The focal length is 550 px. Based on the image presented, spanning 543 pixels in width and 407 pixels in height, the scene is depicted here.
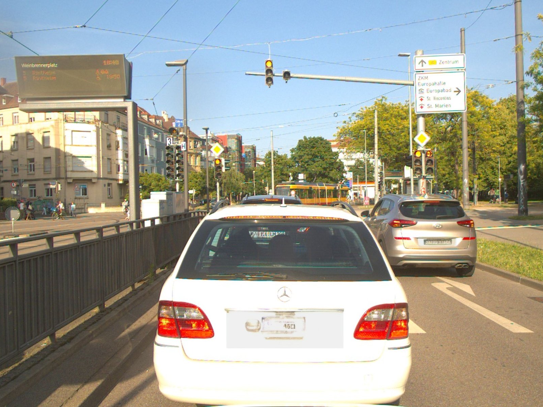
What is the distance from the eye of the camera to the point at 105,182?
3043 inches

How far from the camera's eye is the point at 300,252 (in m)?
3.36

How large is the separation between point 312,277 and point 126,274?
4664 millimetres

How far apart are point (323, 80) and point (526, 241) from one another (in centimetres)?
839

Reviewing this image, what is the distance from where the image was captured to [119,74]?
8.42 meters

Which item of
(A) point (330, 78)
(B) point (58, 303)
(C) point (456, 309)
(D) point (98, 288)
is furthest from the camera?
(A) point (330, 78)

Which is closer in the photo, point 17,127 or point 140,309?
point 140,309

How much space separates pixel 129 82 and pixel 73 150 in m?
69.6

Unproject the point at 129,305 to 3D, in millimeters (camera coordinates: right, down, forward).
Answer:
(-1793, 1223, 6975)

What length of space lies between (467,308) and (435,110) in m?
12.3

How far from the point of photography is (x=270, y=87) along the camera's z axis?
1901 centimetres

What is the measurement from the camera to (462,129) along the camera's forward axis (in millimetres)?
43271

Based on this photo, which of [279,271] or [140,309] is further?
[140,309]

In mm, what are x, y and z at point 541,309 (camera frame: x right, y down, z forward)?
(3881, 1457, 7792)

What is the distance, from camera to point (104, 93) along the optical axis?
8.47 meters

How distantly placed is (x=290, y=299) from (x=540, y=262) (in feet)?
32.4

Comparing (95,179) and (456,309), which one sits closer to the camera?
(456,309)

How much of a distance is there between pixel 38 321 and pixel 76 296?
0.94 meters

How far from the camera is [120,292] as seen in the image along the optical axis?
7.05m

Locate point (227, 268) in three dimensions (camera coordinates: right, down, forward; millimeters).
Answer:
(-272, 385, 3427)

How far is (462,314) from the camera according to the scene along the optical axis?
7422 millimetres

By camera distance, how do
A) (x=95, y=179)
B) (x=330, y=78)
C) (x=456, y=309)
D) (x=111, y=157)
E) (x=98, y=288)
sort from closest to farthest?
(x=98, y=288)
(x=456, y=309)
(x=330, y=78)
(x=95, y=179)
(x=111, y=157)

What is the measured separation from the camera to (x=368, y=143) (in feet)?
234
